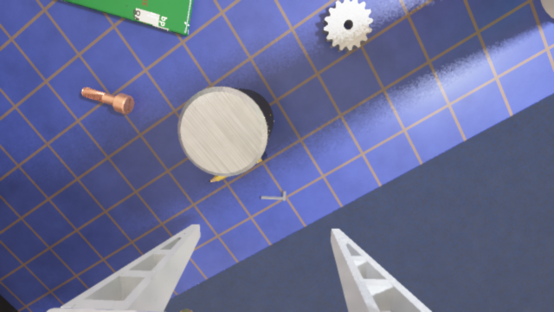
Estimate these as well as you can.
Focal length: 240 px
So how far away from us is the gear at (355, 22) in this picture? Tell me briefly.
Roughly 25.6cm.
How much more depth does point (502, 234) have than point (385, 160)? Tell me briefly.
About 90.8cm.
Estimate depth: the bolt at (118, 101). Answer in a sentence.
It's roughly 27.7cm from the lens.
